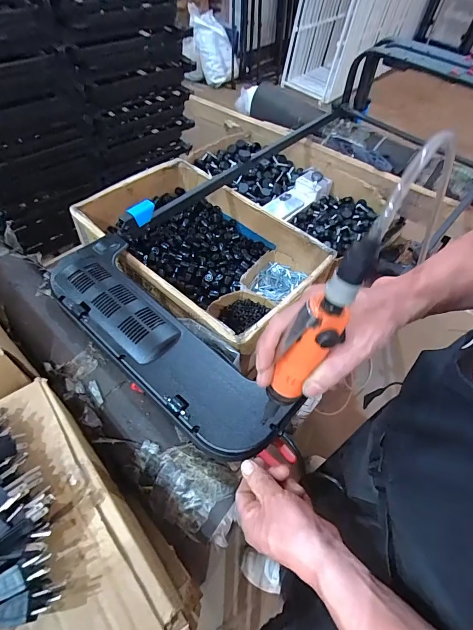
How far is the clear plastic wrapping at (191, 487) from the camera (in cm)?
48.6
